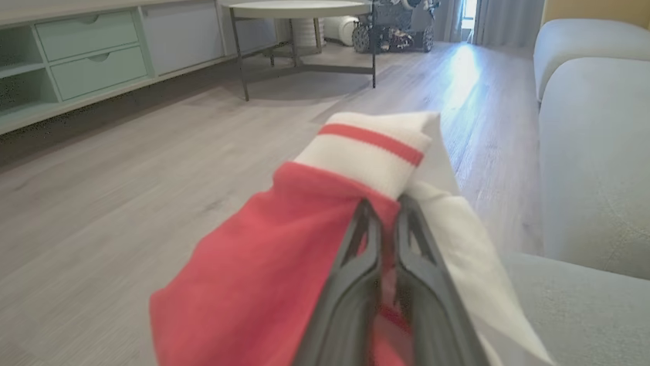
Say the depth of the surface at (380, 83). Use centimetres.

226.0 centimetres

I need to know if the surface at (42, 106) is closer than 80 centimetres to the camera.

No

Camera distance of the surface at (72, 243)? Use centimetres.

110.8 centimetres

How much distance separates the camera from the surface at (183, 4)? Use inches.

79.3 inches

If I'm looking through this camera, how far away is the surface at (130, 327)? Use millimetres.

838 millimetres

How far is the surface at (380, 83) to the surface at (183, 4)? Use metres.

1.122 metres

